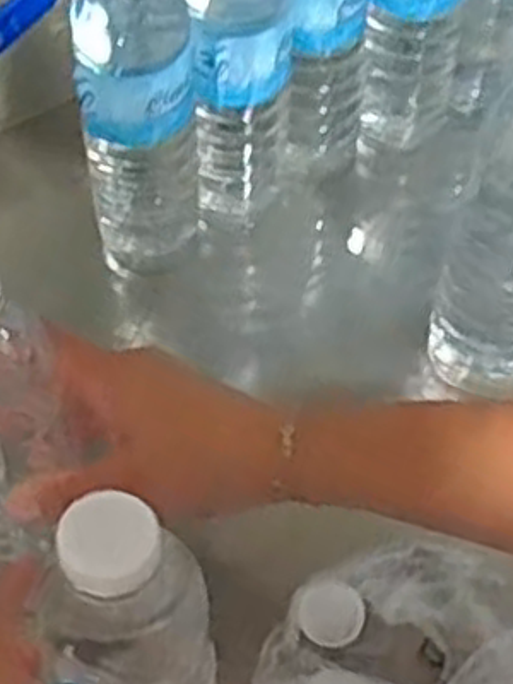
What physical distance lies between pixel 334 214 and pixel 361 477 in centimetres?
31.5

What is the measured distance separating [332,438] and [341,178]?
0.318 metres

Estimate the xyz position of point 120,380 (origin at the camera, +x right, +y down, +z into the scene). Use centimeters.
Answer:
(-5.4, 1.6, 44.0)

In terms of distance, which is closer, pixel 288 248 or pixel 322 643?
pixel 322 643

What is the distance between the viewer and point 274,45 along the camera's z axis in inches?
23.10

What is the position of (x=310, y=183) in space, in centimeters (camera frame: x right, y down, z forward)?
(3.4, -9.9, 70.4)

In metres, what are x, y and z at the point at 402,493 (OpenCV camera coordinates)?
(0.057, 0.059, 0.423)

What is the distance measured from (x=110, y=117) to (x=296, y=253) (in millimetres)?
159

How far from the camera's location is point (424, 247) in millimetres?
691

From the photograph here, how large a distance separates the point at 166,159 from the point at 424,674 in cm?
32.4

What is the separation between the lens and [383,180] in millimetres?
734

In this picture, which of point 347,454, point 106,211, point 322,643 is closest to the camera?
point 347,454

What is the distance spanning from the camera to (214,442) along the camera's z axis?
1.433 ft

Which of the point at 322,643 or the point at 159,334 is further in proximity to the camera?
the point at 159,334

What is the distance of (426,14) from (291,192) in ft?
0.429

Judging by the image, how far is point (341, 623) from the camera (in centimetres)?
51.8

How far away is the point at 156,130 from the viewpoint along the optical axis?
59.3 centimetres

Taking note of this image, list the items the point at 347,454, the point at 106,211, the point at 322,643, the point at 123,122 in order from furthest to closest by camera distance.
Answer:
the point at 106,211 > the point at 123,122 > the point at 322,643 > the point at 347,454

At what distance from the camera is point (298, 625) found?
1.689 feet

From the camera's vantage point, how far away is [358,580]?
537 millimetres

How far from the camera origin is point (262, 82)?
1.980 ft

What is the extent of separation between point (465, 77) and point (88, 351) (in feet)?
1.269

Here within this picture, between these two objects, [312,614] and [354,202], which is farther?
[354,202]
